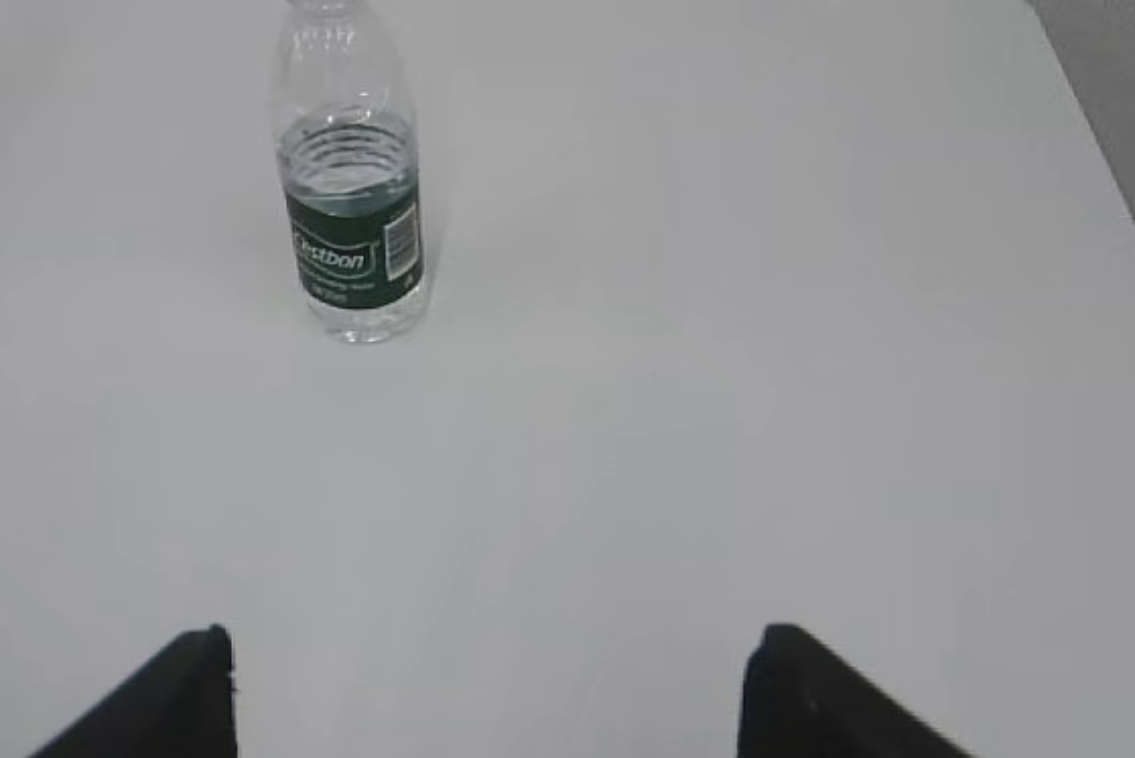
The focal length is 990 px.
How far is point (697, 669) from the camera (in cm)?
36.5
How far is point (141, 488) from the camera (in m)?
0.412
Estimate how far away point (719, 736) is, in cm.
35.0
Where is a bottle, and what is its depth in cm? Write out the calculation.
Position in the image: (348, 183)
Edges: (281, 177), (418, 160)
Apparent size = sqrt((418 - 281)**2 + (177 - 160)**2) = 138 px
Real size ~ 5.6 cm
Depth = focal length * real size / apparent size = 990 * 5.6 / 138 = 40.2 cm
